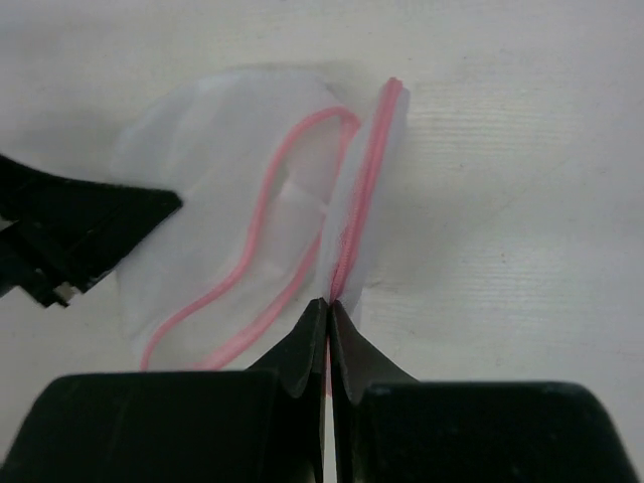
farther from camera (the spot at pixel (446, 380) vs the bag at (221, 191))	bag at (221, 191)
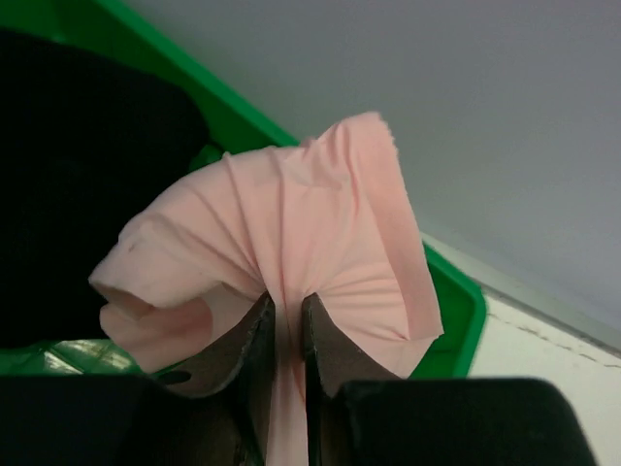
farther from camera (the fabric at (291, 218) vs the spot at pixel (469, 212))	spot at pixel (469, 212)
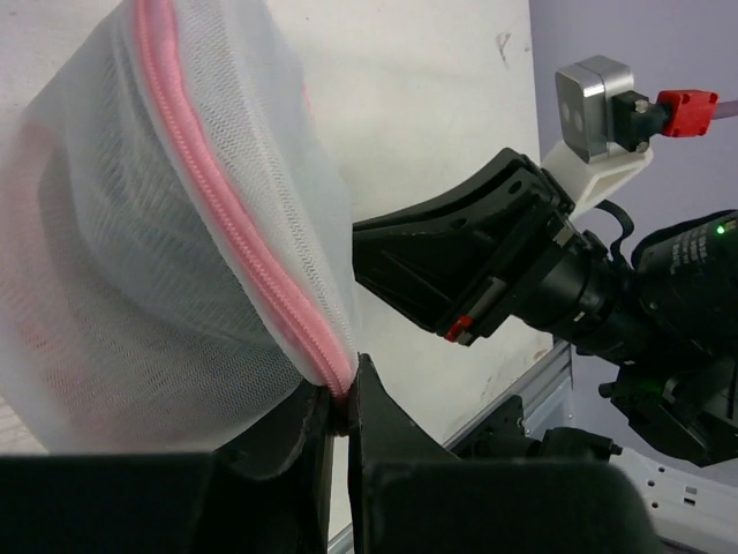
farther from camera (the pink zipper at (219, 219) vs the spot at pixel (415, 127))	spot at pixel (415, 127)
